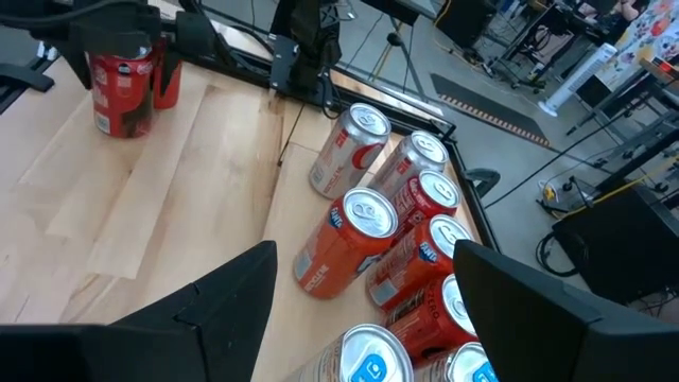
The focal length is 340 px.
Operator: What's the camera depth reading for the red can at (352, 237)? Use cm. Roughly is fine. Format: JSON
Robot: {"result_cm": 29}
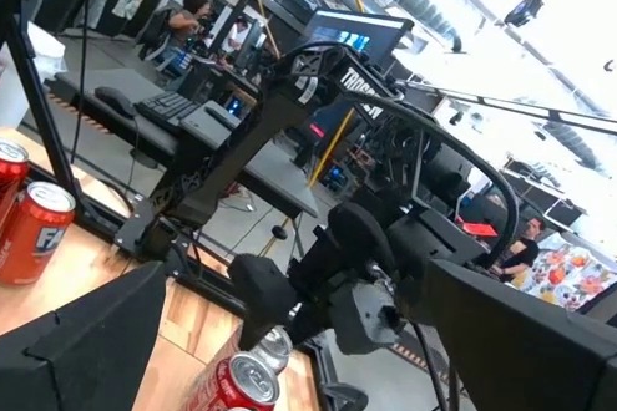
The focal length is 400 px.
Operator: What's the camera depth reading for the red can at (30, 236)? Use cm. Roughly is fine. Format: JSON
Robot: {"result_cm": 45}
